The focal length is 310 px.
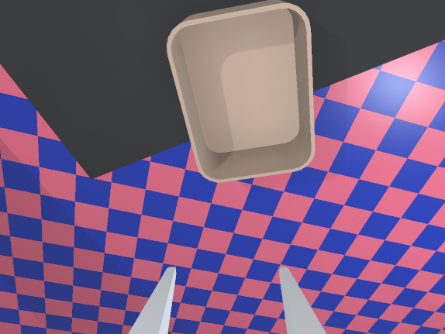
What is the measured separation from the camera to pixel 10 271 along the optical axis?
466 mm

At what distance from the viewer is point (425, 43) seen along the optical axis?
0.949 ft

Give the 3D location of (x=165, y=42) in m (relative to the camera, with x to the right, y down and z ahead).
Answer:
(-0.054, -0.120, 0.294)

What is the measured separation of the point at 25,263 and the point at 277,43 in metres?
0.46

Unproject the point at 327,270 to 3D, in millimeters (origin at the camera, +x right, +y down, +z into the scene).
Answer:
(160, 155, 458)

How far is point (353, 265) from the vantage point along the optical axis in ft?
1.49

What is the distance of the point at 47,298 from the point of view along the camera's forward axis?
0.50 m

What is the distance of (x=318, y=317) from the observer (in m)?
0.52

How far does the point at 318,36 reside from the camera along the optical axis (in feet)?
0.95

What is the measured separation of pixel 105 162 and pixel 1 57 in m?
0.14

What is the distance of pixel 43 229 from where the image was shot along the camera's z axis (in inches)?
16.63

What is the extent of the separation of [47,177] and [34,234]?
0.336 ft

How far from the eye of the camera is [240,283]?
18.70 inches

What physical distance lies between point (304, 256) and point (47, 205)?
0.35 meters

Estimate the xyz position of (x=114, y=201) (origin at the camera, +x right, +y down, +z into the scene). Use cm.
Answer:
(-13.6, 4.4, 39.6)

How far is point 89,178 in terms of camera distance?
378 millimetres

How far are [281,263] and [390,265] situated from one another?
16.6 cm
